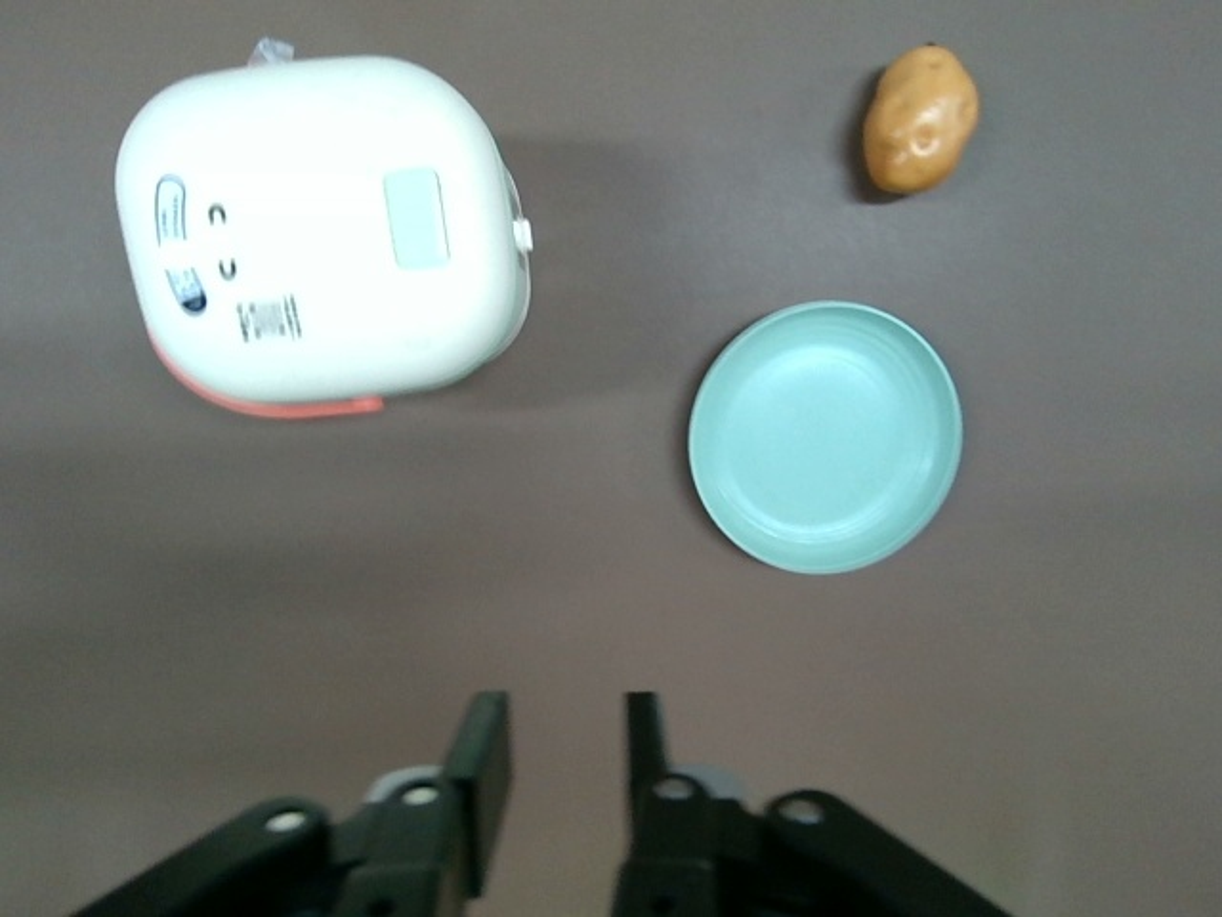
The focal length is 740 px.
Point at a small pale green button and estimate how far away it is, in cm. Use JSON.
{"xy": [413, 190], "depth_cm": 34.4}
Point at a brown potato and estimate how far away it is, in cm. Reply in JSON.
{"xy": [923, 115], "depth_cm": 46.2}
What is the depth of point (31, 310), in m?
0.53
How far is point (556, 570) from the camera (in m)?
0.57
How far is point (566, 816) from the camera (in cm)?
60.6
